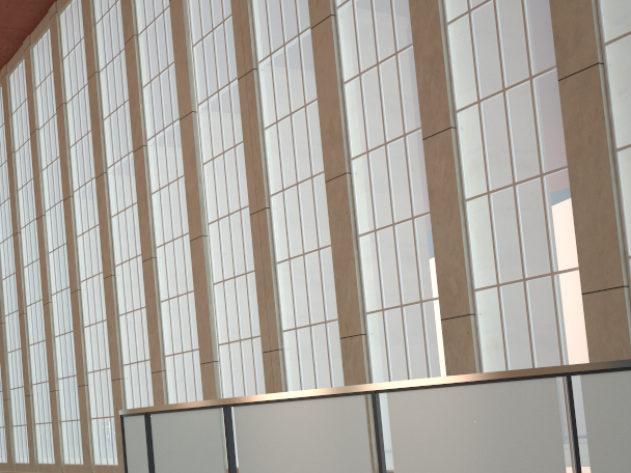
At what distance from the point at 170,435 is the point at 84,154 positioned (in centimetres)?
2178

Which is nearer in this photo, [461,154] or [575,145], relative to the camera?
[575,145]

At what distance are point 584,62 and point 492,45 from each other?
7.46 ft

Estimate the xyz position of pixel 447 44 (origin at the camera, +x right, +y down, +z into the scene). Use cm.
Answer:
(246, -356, 1783)

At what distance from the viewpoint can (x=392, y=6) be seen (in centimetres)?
1922

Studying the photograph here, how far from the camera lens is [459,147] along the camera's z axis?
17475 mm

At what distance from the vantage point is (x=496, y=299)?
16570mm

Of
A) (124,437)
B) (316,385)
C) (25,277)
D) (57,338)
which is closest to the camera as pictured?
(124,437)

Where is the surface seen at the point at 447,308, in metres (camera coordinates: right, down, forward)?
(2.49, 1.37, 17.38)

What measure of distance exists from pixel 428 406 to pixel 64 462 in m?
27.8

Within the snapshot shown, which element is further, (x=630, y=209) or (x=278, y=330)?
(x=278, y=330)

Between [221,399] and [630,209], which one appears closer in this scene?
[221,399]

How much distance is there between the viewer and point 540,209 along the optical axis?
52.0 feet

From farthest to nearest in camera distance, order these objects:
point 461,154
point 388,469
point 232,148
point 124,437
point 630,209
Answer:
point 232,148 → point 388,469 → point 461,154 → point 124,437 → point 630,209

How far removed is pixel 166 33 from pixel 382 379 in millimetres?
13713

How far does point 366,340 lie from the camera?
19.5 meters

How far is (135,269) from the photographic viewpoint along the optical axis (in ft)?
96.8

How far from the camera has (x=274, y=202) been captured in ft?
74.6

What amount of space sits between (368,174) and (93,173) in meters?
15.6

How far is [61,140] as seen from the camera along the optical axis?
114 feet

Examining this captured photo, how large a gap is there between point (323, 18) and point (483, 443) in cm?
1309

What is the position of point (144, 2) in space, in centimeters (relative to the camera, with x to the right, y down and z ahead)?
(-524, -711, 2903)

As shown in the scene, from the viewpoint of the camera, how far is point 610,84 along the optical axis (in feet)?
48.6
